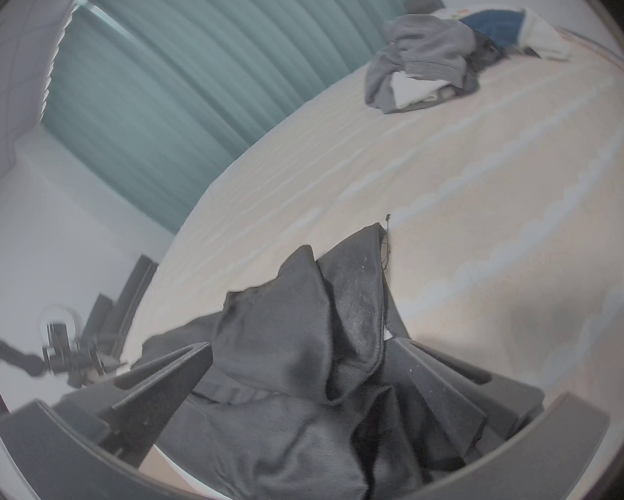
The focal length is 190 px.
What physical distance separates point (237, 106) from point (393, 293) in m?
1.669

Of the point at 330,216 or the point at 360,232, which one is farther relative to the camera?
the point at 330,216

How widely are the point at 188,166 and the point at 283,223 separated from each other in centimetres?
185.4

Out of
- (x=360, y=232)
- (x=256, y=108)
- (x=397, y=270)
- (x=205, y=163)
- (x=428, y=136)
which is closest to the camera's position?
(x=397, y=270)

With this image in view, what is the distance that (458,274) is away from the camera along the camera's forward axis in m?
0.113

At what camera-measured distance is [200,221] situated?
2.471 feet

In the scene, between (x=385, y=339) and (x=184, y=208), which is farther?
(x=184, y=208)

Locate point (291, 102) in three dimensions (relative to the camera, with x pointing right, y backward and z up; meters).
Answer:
(-0.137, -1.202, 1.098)

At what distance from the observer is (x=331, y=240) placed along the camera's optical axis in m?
0.203

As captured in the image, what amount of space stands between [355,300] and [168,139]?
6.658 ft

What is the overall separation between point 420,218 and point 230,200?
0.596m

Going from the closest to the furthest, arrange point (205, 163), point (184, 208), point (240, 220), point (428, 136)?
point (428, 136) < point (240, 220) < point (205, 163) < point (184, 208)

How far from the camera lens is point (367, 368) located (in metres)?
0.109

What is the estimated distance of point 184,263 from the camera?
21.65 inches

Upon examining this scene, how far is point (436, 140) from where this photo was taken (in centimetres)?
18.6

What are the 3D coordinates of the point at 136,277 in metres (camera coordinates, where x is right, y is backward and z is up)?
(-1.995, -1.651, -0.323)

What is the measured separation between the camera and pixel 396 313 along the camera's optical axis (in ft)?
0.414

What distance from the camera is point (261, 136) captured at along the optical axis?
1.391m

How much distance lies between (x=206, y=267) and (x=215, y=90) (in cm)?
149.7

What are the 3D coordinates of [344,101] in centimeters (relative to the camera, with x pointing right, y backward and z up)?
(10.6, -49.6, 45.5)

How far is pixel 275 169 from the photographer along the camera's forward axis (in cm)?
47.0

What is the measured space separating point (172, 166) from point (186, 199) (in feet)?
1.345
